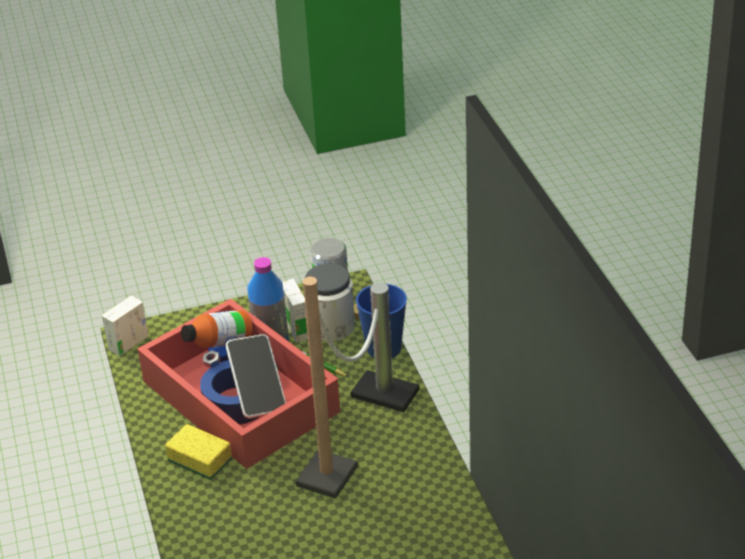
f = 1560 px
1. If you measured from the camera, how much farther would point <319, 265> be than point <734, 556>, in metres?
0.70
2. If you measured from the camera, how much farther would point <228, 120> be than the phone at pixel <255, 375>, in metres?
2.12
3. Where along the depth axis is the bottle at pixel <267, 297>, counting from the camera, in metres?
2.70
